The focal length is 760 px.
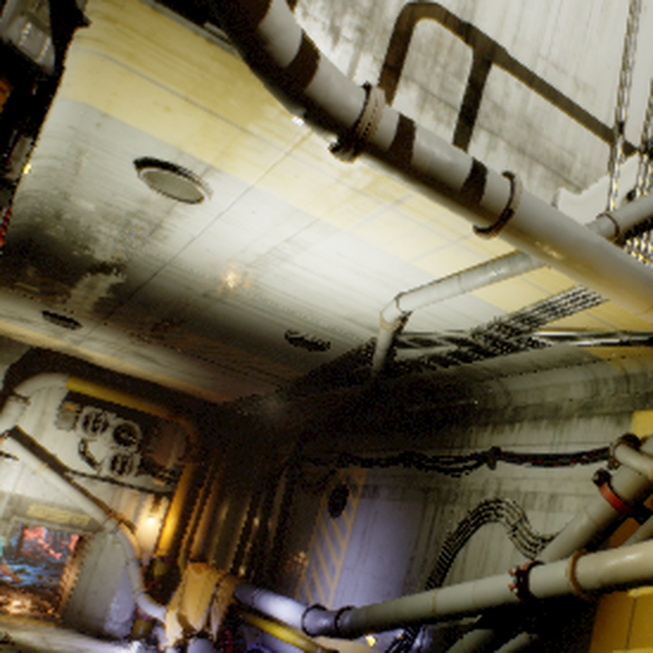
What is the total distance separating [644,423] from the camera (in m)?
10.1

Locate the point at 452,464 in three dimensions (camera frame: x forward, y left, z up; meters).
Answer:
(14.24, -2.46, -2.67)

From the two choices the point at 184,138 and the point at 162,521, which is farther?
the point at 162,521

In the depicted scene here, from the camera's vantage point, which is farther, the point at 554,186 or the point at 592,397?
the point at 592,397

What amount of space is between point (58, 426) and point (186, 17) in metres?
17.8

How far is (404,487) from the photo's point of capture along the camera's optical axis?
611 inches

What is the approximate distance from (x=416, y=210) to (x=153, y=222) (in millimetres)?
4209

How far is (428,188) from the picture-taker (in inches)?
260

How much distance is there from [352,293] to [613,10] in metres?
5.01

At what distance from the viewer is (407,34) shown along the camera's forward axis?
725cm

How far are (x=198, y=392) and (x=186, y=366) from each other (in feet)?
11.4

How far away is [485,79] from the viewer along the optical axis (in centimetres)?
756

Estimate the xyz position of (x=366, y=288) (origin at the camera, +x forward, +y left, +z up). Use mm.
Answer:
(10941, -646, 499)

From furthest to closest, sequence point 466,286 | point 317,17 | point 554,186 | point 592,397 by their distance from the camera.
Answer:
point 592,397 > point 466,286 > point 554,186 > point 317,17

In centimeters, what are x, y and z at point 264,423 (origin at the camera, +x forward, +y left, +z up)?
(2305, 165, -297)

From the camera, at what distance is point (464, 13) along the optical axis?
24.8 feet

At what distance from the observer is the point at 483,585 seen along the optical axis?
33.2 feet

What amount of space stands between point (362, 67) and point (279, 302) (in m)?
6.16

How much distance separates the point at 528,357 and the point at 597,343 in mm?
1850

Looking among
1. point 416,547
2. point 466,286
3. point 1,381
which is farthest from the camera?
point 1,381

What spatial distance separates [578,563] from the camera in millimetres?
8628

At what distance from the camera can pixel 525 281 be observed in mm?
9068

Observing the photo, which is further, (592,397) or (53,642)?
(53,642)
